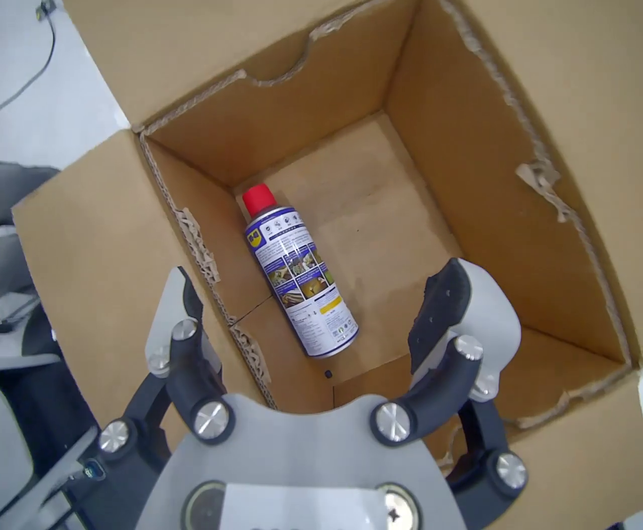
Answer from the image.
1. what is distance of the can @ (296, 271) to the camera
I'd say 23.6 centimetres.
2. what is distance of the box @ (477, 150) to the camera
I'd say 18.3 centimetres.
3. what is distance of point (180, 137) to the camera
I'd say 17.9 centimetres.
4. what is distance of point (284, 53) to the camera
I'd say 15.7 centimetres.
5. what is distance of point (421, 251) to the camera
I'd say 28.8 centimetres.
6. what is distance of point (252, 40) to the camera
I'd say 14.6 centimetres.
